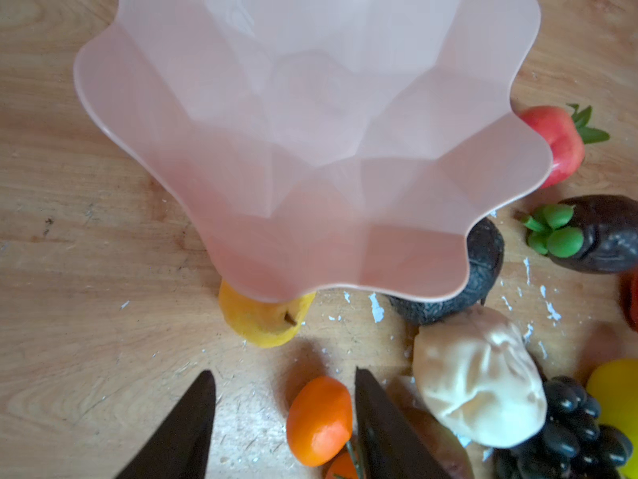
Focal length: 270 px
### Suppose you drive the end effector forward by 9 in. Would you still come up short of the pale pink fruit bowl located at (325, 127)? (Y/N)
N

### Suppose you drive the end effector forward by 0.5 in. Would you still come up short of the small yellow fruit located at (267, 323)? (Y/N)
Y

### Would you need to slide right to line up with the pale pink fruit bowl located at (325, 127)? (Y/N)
Y

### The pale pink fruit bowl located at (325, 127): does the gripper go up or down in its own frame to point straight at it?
up

